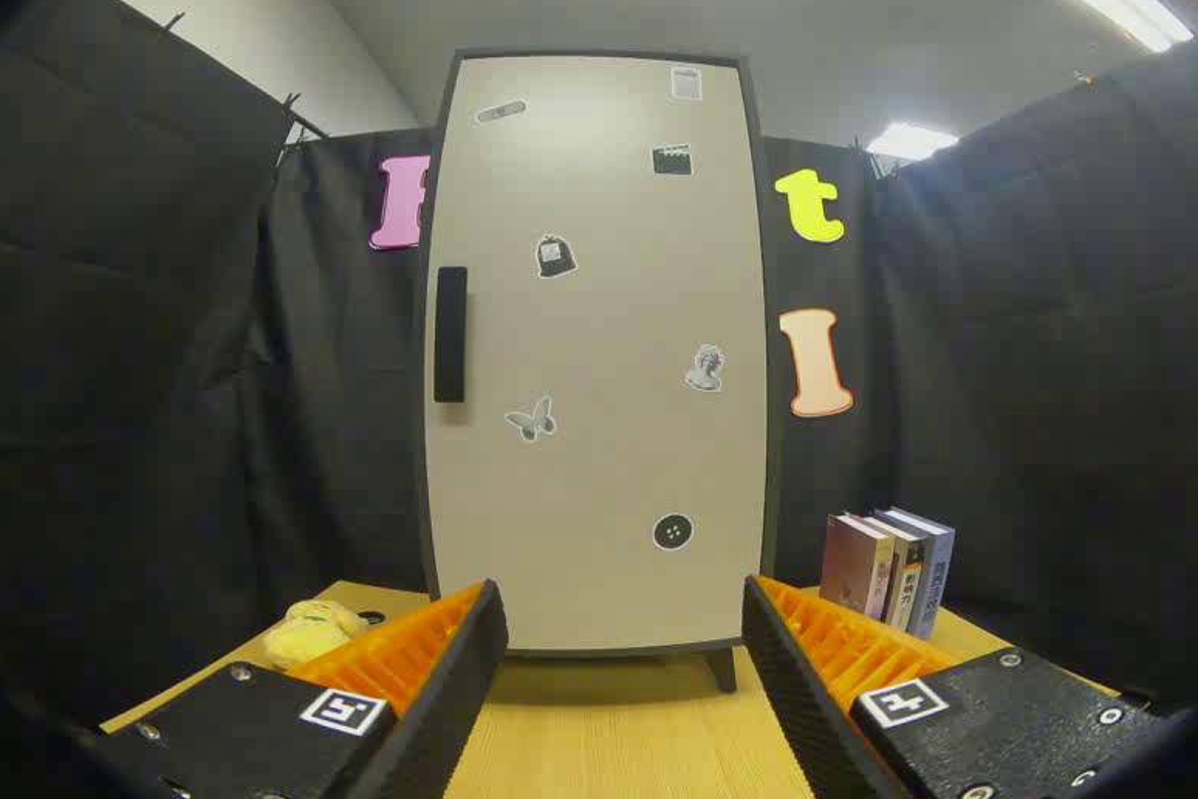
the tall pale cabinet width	13 inches
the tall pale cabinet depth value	19 inches
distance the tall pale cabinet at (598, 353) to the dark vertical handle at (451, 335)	6 inches
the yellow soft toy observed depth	20 inches
